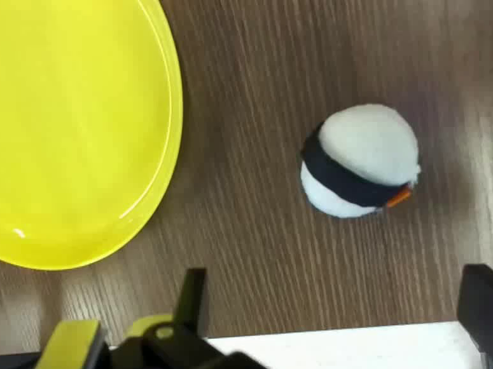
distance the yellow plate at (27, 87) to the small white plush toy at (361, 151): 0.19 meters
